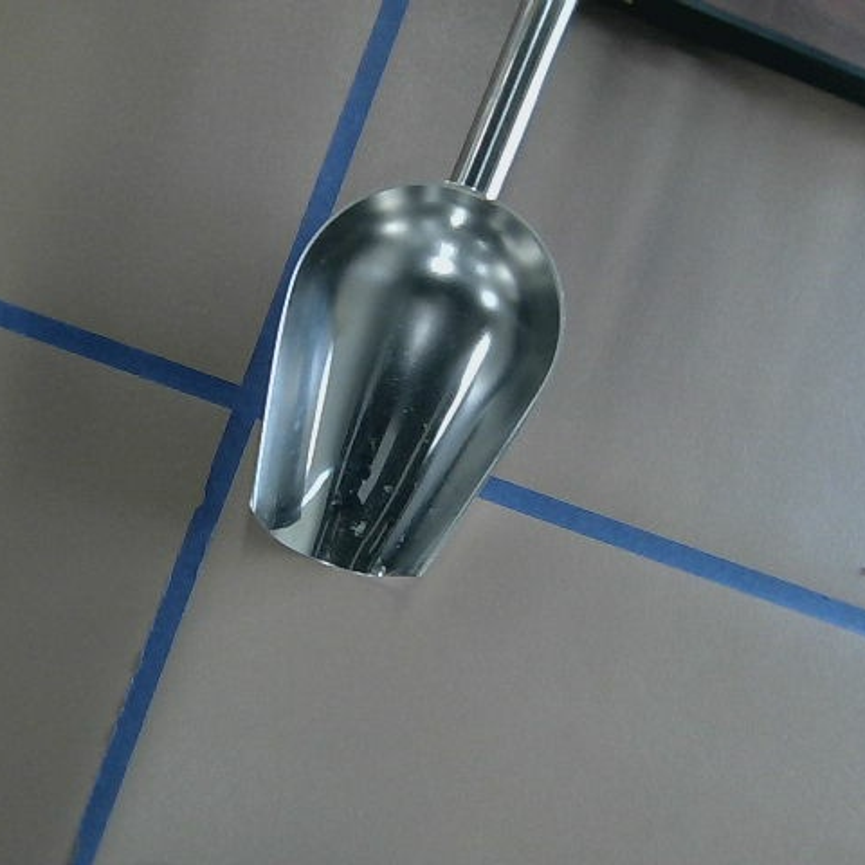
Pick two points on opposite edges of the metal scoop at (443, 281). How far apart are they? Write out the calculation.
Actual size ≈ 9.0 cm
Opposite edges: (305, 251), (560, 307)
Size in the image = √((560 - 305)² + (307 - 251)²) = 261 px
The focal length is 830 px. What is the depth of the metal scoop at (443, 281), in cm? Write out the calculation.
Depth = focal length × actual size / size in the image = 830 × 9.0 / 261 = 28.6 cm
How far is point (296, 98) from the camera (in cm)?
32.6
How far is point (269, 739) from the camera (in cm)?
32.1
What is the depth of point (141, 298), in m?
0.322
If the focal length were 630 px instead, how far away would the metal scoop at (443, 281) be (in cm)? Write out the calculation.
Depth = focal length × actual size / size in the image = 630 × 9.0 / 261 = 21.7 cm
